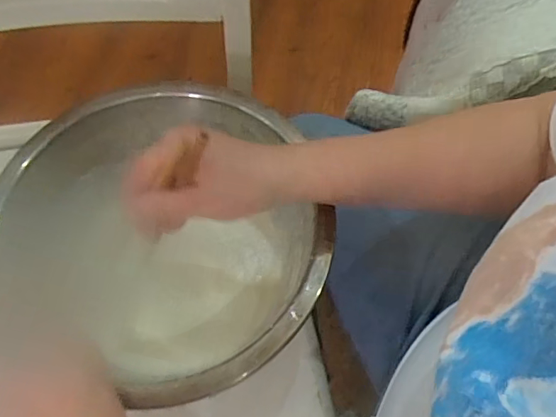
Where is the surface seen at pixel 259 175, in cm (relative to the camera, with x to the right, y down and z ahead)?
(-1.2, -2.1, 30.1)

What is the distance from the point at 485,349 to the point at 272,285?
0.240 meters

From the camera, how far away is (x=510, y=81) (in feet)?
1.416

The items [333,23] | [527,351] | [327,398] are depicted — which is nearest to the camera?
[527,351]

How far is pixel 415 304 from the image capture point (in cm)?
40.3

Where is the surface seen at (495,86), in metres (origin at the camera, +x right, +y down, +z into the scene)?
(0.201, -0.113, 0.435)

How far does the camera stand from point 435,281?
400 mm

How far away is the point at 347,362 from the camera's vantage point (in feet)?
1.609

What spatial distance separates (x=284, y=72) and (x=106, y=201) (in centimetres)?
70.2

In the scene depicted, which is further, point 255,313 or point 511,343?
point 255,313

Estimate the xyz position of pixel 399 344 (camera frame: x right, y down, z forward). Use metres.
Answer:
(0.104, 0.116, 0.401)

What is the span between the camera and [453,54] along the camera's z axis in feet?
1.573

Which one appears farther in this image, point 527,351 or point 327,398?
point 327,398

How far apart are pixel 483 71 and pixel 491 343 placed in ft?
1.002

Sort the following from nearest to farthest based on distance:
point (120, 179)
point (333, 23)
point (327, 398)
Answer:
point (327, 398), point (120, 179), point (333, 23)

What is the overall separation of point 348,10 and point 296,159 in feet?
2.929

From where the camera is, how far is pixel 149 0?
42.6 cm

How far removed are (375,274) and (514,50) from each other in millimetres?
239

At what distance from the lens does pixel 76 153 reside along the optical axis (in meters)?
0.430

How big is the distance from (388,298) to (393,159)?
0.159 meters

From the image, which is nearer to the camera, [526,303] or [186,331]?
[526,303]

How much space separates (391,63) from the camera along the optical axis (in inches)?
42.94

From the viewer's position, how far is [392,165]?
0.998ft
